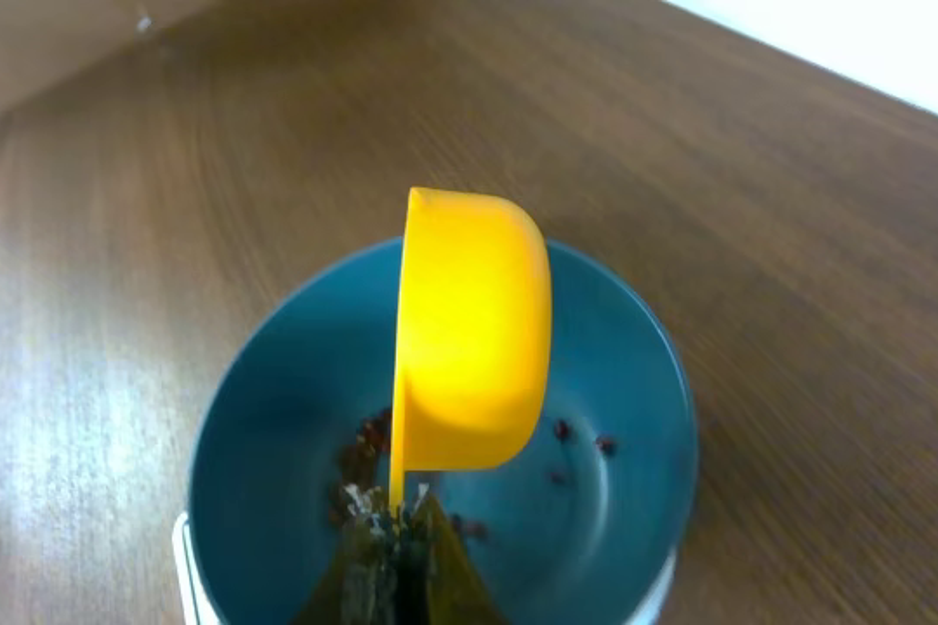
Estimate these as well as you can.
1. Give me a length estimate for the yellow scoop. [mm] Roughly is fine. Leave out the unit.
56
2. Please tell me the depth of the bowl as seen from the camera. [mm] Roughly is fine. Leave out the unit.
215
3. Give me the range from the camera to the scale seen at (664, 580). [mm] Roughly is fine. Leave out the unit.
138
